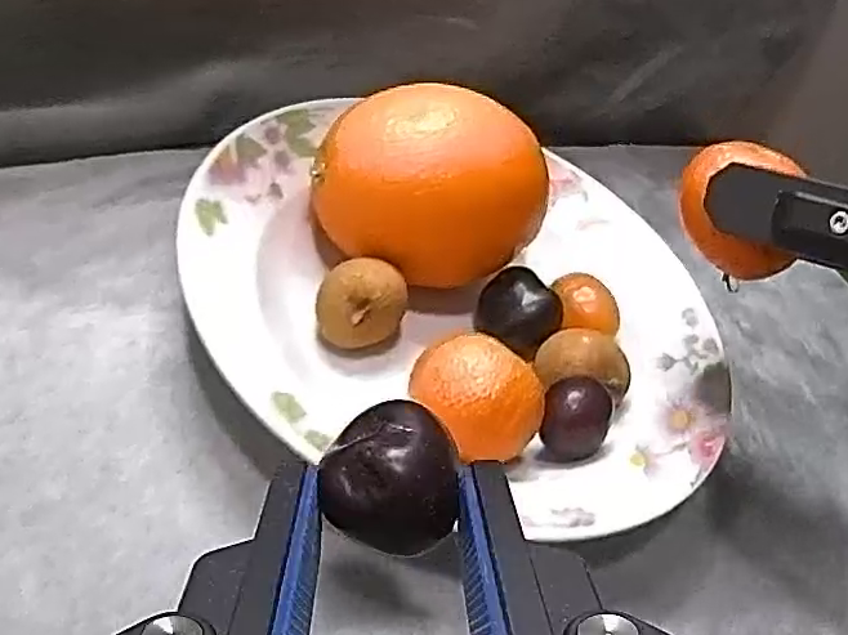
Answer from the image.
<question>Is the dark plum narrower than 0.009 metres or not?</question>
<answer>no</answer>
<question>Does sliding the floral plate at (x=223, y=273) across to the dark plum bring it closer to the camera or take it farther from the camera?</question>
<answer>closer</answer>
<question>Which is it in the photo: is the floral plate at (x=223, y=273) to the left or to the right of the dark plum?</question>
<answer>left</answer>
<question>quick one: in the image, would the floral plate at (x=223, y=273) go down or up to get to the dark plum?</question>
<answer>down</answer>
